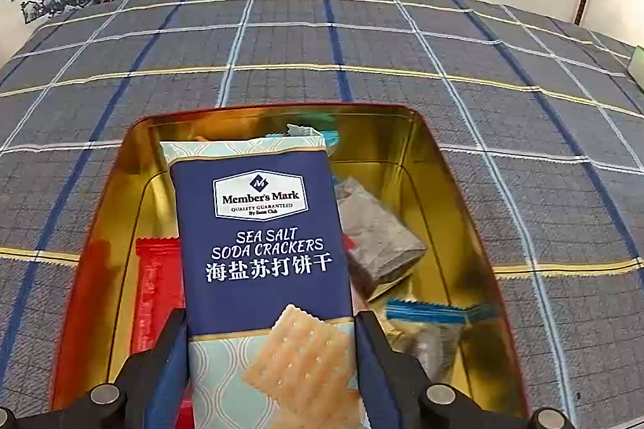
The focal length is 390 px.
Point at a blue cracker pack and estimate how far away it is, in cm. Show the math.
Pixel: (257, 205)
Endpoints: (188, 321), (351, 303)
Span in the image = √((351 − 188)² + (321 − 303)²) = 164 px
Physical span ≈ 4.7 cm
Depth = focal length × physical span / span in the image = 390 × 4.7 / 164 = 11.2 cm
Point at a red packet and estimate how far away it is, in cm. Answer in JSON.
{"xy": [162, 291], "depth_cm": 18.4}
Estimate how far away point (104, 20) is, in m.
0.483
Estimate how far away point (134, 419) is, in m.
0.070
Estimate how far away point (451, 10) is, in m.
0.466
